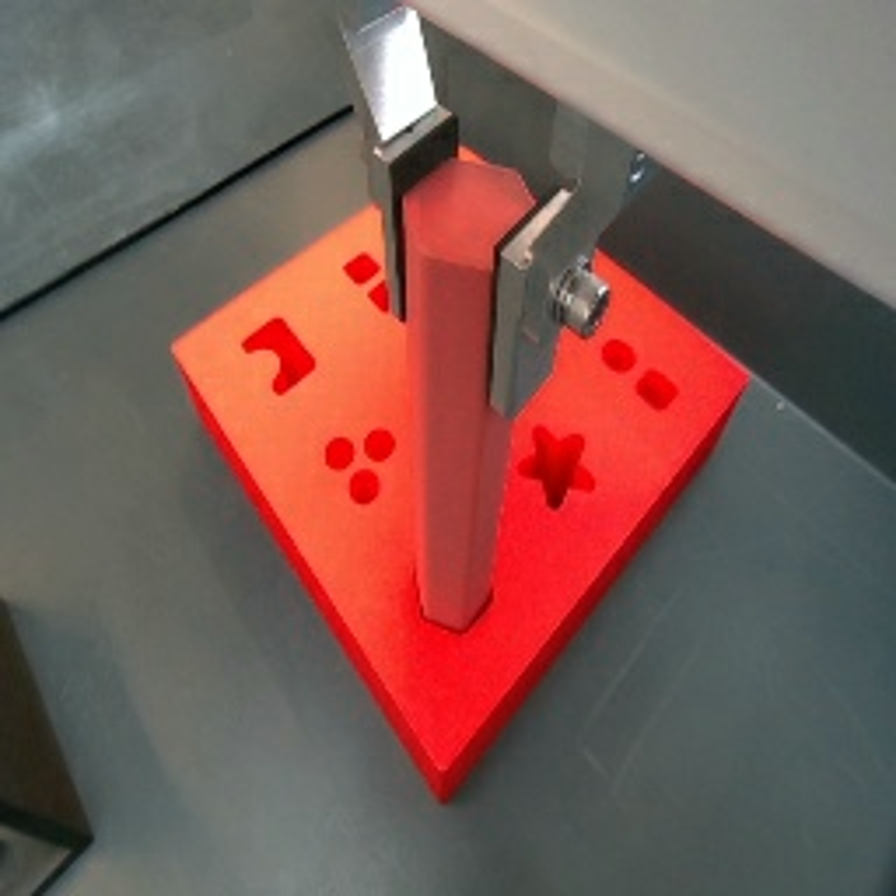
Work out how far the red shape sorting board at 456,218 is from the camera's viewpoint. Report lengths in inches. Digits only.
4.8

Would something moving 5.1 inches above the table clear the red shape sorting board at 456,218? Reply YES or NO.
NO

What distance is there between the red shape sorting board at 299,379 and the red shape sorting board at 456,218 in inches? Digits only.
8.7

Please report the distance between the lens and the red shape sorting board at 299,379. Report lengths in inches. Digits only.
12.8

